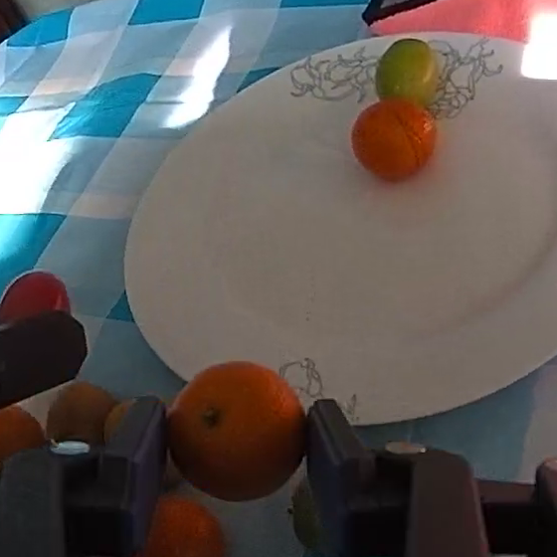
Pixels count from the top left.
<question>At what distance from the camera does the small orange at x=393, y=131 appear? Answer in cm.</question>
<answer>27.6 centimeters.</answer>
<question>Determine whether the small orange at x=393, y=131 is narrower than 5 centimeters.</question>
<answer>Yes.</answer>
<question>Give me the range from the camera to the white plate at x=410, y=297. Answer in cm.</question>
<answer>24.9 centimeters.</answer>
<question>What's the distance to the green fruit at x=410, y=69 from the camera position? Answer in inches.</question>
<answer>11.8 inches.</answer>
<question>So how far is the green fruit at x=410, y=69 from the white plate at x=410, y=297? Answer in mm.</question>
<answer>106 millimeters.</answer>
